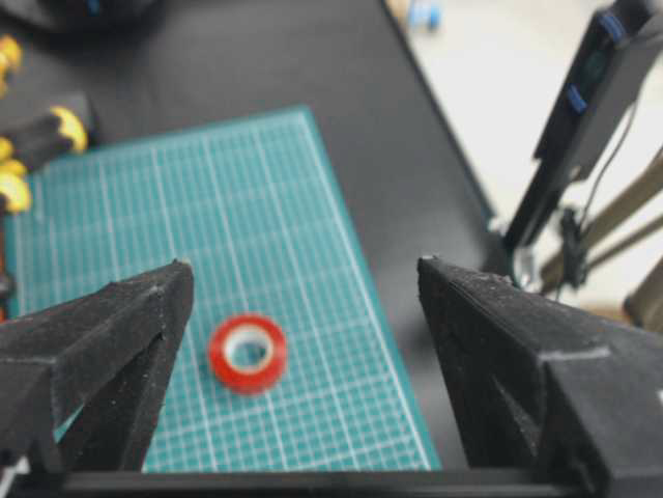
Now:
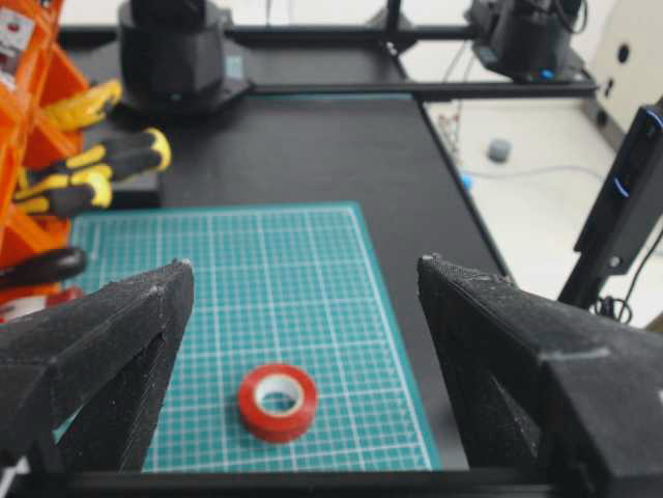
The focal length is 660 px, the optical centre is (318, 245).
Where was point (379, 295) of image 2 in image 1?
[339, 215]
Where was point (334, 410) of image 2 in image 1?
[305, 351]
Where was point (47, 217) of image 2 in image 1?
out of view
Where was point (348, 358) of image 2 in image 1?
[314, 292]
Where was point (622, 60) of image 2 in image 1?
out of view
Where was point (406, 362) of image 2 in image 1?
[373, 287]
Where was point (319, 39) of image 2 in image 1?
out of view
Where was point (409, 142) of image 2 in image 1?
[359, 21]
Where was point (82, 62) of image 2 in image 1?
out of view
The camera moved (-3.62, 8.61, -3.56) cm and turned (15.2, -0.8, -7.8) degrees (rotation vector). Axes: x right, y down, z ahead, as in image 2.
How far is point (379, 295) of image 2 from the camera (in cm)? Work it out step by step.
Match in image 1: (339, 215)
Lens distortion: small
With the camera's turn undone = (339, 215) rotated by (-15.2, 0.8, 7.8) degrees = (341, 396)
Shift in y = 396 − 295 = 101 px
Pixels from centre = 396 − 245 = 151 px
Depth = (focal length × move down − pixels from centre × move ahead) / shift = (660 × 8.61 − 151 × (-3.56)) / 101 = (5682.6 − (-537.56)) / 101 = 6220.16 / 101 = 61.6 cm
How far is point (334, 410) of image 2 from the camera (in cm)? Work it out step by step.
Match in image 1: (305, 351)
Lens distortion: small
With the camera's turn undone = (305, 351) rotated by (-15.2, 0.8, 7.8) degrees = (285, 540)
Shift in y = 540 − 410 = 130 px
Pixels from centre = 540 − 245 = 295 px
Depth = (focal length × move down − pixels from centre × move ahead) / shift = (660 × 8.61 − 295 × (-3.56)) / 130 = (5682.6 − (-1050.2)) / 130 = 6732.8 / 130 = 51.8 cm
